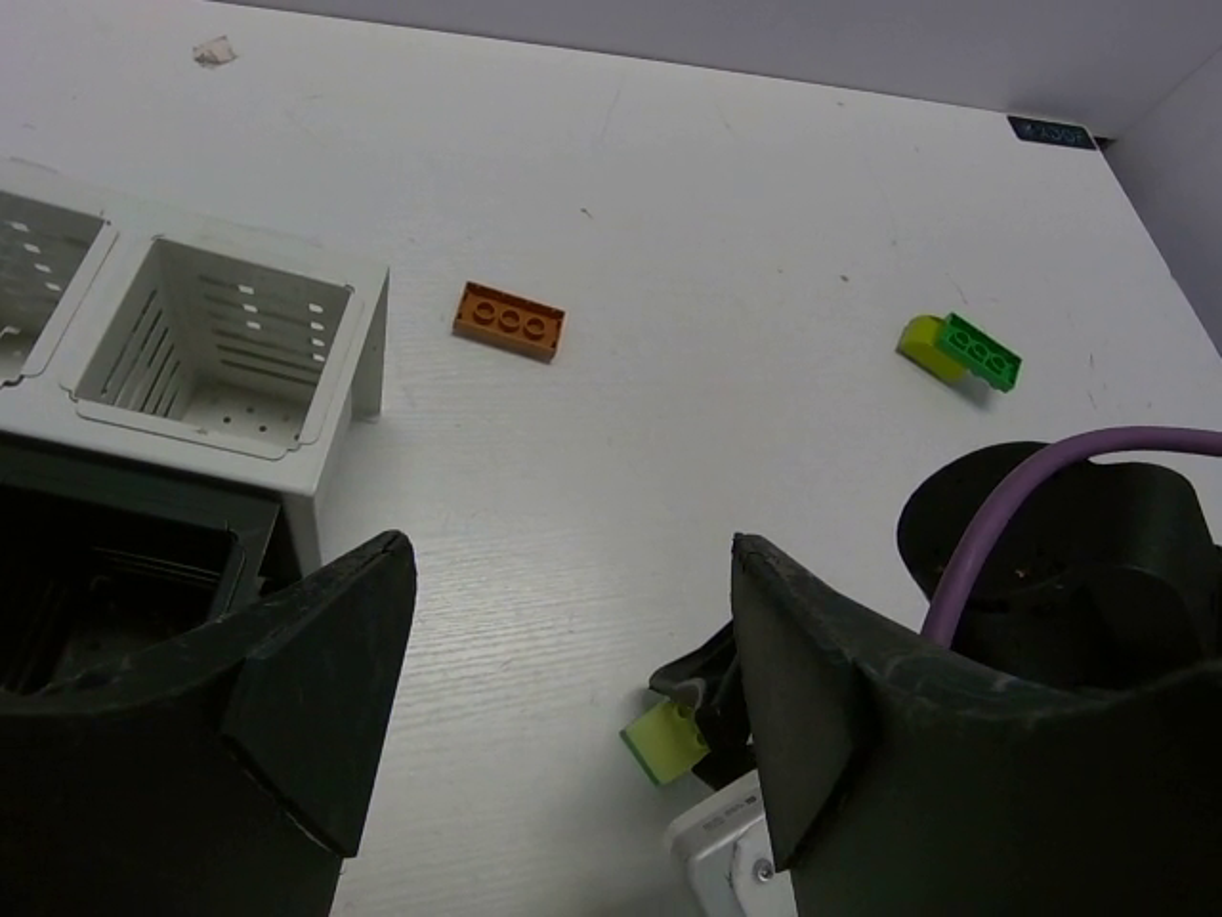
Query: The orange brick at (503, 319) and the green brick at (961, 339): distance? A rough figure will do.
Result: 0.33 m
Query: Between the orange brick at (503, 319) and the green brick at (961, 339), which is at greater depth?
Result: the green brick
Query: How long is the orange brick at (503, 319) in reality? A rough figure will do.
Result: 0.06 m
